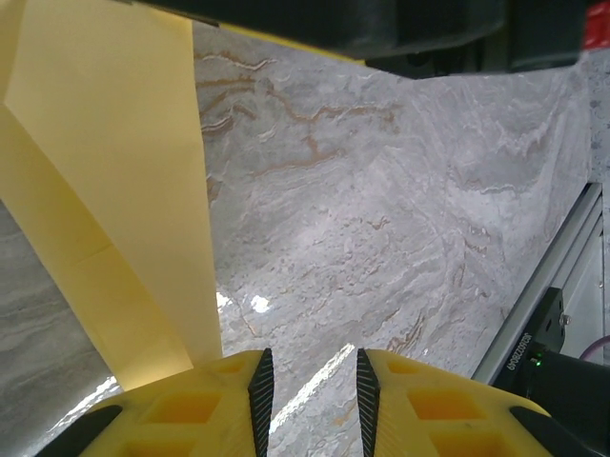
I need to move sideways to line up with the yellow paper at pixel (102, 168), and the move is 53 millimetres to the left.
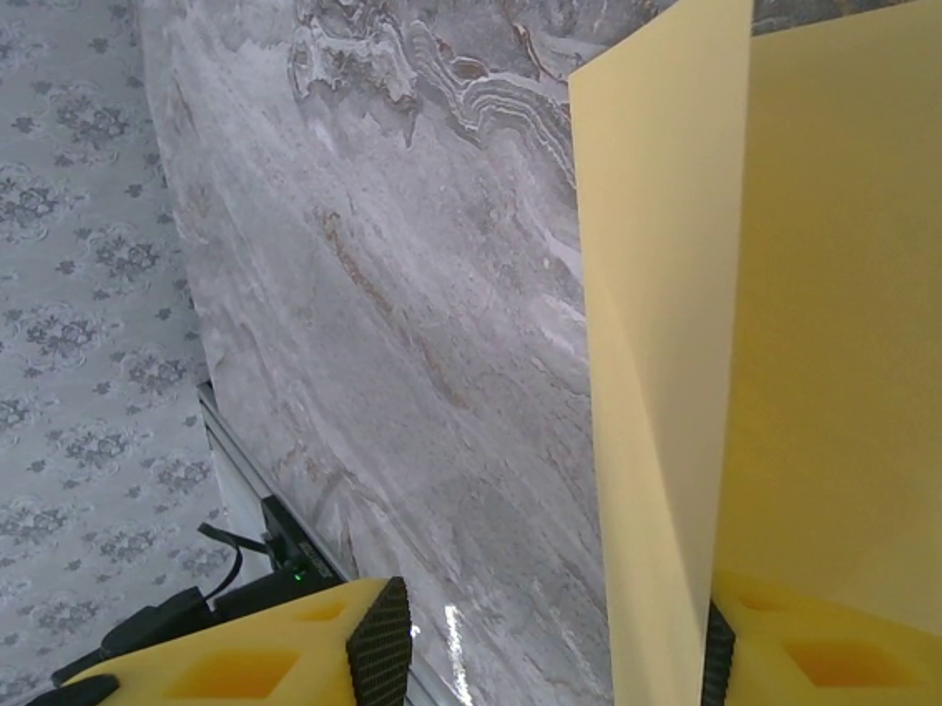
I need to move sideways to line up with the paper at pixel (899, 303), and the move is 58 millimetres to the right.
